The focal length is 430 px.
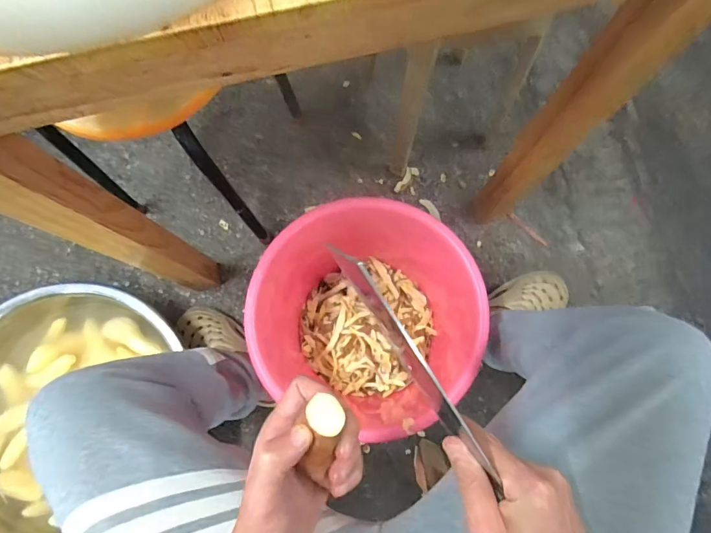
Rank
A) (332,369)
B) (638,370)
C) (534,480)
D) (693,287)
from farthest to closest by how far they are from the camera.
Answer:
(693,287) → (332,369) → (638,370) → (534,480)

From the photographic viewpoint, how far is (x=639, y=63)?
0.445 m

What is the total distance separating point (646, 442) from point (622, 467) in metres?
0.033

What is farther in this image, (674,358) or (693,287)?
(693,287)

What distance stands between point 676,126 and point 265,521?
127.3cm

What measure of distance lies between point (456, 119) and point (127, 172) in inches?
32.23

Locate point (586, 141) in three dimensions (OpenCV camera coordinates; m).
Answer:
(0.566, -0.305, 1.048)

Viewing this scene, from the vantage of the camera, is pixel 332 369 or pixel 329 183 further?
pixel 329 183

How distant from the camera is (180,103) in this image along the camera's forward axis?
0.573 m

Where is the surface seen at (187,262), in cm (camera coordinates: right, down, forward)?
(-33.1, -0.7, 84.3)

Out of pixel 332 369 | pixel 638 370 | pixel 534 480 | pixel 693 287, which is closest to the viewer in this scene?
pixel 534 480

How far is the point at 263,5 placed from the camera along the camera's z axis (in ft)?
0.820

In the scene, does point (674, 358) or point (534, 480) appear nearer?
point (534, 480)

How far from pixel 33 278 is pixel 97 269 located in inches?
5.05

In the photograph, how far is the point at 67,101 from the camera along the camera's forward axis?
1.011ft

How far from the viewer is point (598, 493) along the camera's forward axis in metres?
0.384

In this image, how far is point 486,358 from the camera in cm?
73.3

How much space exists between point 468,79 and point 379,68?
0.220 m

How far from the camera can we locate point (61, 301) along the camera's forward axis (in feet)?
2.820

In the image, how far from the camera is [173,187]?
1028 mm

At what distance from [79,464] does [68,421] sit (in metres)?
0.042

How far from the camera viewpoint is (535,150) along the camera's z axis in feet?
2.253

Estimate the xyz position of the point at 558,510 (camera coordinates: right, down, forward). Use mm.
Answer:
(135, 162, 285)
